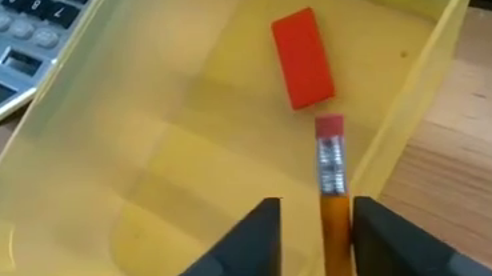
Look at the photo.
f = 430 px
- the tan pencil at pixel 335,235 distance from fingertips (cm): 0.9
